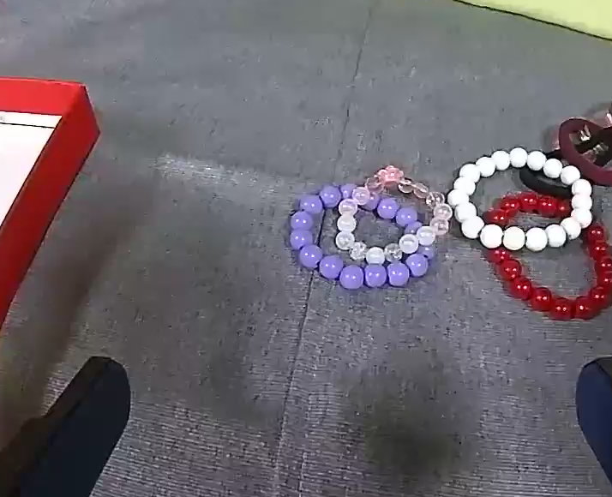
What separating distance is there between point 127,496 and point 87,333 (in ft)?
0.211

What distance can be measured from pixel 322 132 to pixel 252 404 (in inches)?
5.57

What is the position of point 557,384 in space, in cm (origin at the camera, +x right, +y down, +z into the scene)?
(9.3, 5.3, 17.7)

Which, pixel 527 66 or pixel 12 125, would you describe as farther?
pixel 527 66

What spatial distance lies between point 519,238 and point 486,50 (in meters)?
0.166

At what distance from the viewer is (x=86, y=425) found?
0.092 metres

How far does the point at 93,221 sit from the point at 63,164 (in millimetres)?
30

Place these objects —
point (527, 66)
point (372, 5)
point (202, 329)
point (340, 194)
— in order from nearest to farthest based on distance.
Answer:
point (202, 329) < point (340, 194) < point (527, 66) < point (372, 5)

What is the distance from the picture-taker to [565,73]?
0.298m

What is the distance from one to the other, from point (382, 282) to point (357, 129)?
0.301 ft

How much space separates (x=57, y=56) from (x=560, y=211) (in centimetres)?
30.7

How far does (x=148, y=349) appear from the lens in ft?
0.613

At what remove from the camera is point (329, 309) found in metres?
0.200

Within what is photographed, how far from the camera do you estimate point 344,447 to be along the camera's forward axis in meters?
0.167

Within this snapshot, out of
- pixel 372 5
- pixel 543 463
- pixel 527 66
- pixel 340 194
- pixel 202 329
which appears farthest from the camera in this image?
pixel 372 5

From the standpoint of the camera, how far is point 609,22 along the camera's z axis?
329 mm

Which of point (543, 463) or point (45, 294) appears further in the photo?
point (45, 294)

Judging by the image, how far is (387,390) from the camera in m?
0.179

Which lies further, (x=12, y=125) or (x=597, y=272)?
(x=12, y=125)

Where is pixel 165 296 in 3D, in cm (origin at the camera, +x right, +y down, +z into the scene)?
(-5.5, 1.9, 20.0)

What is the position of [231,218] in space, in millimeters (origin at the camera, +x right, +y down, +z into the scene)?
(-32, -12, 225)

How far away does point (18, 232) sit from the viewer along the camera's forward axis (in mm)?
190

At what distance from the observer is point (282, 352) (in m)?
0.188
